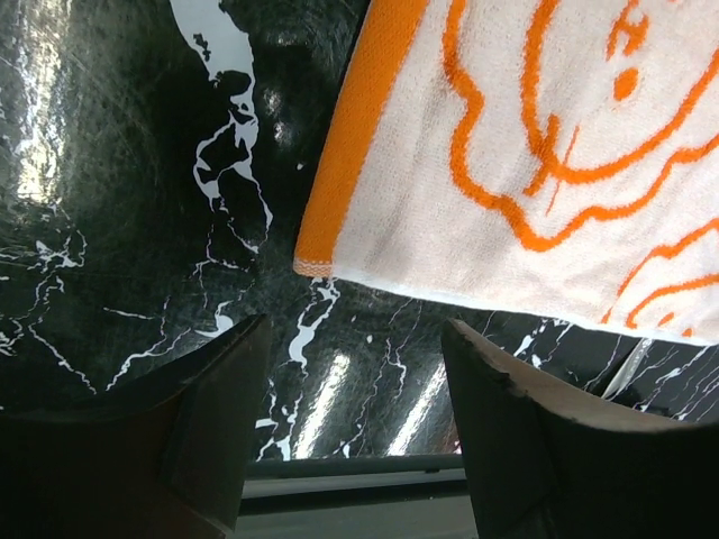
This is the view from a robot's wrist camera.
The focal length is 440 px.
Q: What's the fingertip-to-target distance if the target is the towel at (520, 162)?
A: About 9.1 cm straight-line.
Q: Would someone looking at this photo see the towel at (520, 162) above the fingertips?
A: Yes.
